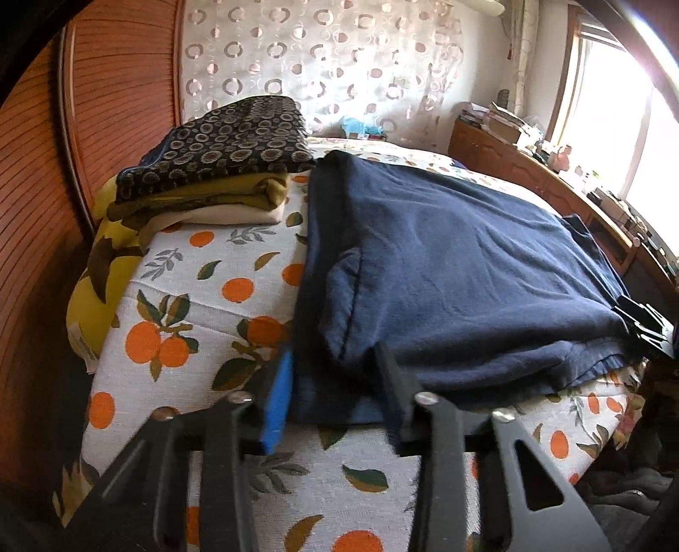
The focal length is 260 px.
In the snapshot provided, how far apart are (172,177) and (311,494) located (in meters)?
0.193

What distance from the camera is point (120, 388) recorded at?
83 mm

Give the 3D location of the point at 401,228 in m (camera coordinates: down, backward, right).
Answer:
(-0.038, -0.166, 0.045)

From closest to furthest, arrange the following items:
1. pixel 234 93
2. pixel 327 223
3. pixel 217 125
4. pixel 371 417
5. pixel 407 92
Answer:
1. pixel 371 417
2. pixel 327 223
3. pixel 217 125
4. pixel 234 93
5. pixel 407 92

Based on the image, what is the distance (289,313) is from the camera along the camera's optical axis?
0.428 feet

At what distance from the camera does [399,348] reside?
0.114m

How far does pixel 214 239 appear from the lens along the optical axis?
0.164 m

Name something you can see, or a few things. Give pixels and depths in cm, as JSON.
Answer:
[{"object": "bed", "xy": [204, 298], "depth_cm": 12.8}]

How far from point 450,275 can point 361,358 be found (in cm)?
8.7

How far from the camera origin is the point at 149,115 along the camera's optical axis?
54.5 centimetres

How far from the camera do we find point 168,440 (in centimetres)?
5.2

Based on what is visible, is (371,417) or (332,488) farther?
(371,417)

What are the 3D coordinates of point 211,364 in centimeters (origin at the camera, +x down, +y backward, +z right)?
(3.5, -10.4, -5.4)

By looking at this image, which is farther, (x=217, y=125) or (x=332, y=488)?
(x=217, y=125)

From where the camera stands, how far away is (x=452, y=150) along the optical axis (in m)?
1.749

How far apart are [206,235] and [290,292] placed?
8.0cm

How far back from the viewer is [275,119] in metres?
0.227

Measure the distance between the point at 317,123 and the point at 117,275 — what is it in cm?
177.5
